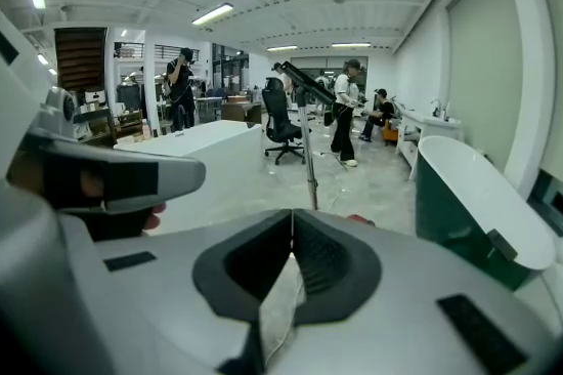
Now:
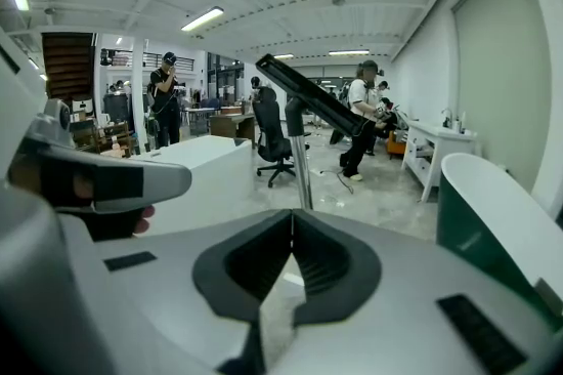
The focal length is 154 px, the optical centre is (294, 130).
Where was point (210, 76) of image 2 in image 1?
[215, 66]
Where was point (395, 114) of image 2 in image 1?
[392, 104]
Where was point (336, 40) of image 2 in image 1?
[339, 33]
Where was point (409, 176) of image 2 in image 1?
[401, 160]
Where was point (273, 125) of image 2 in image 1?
[281, 111]
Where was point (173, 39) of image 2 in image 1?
[182, 32]
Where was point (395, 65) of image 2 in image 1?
[397, 56]
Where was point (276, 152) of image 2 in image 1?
[283, 133]
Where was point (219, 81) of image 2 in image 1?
[224, 71]
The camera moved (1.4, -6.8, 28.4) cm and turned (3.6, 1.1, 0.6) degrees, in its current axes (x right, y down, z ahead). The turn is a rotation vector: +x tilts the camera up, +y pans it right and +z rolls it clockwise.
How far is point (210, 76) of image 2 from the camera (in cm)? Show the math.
Same point in image 1: (215, 66)
Lens distortion: too large to triangulate
Estimated depth ≈ 449.8 cm
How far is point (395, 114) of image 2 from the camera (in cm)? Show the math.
Same point in image 1: (392, 104)
Lens distortion: too large to triangulate
Estimated depth ≈ 281.1 cm
